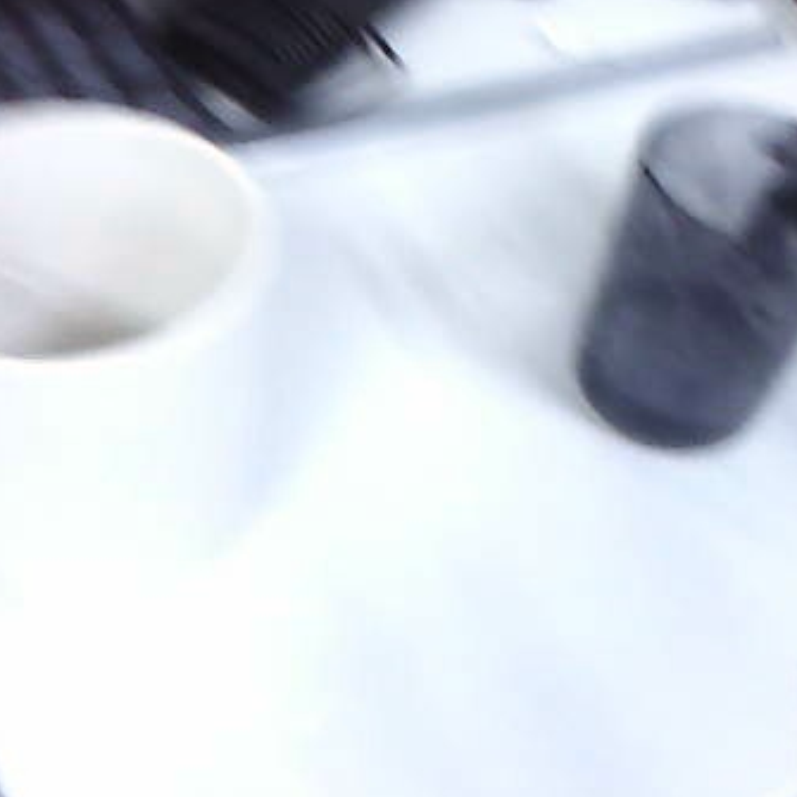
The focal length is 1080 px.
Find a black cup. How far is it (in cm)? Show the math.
Pixel: (710, 186)
Opposite edges: (617, 425), (790, 122)
Size in pixels = sqrt((790 - 617)**2 + (425 - 122)**2) = 349 px
True size ~ 11.7 cm
Depth = focal length * true size / size in pixels = 1080 * 11.7 / 349 = 36.2 cm
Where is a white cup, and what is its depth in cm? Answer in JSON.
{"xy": [55, 265], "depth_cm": 28.7}
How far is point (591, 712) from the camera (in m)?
0.308
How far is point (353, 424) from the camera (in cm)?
36.1
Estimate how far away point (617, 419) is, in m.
0.377
